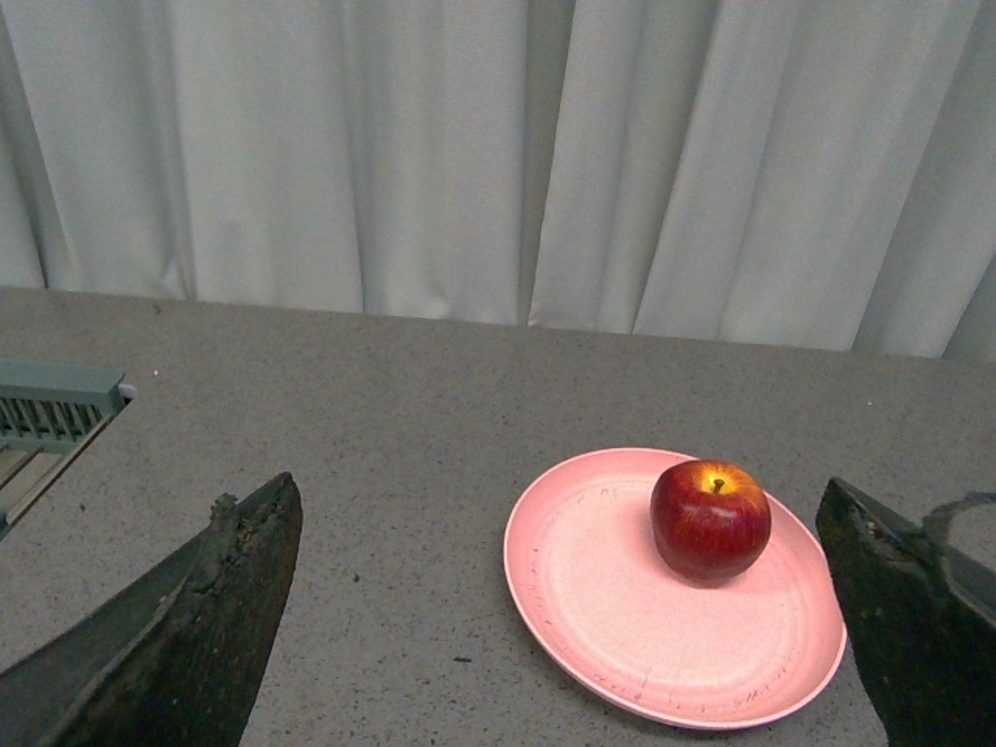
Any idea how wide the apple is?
0.075 m.
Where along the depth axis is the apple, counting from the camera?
0.398 m.
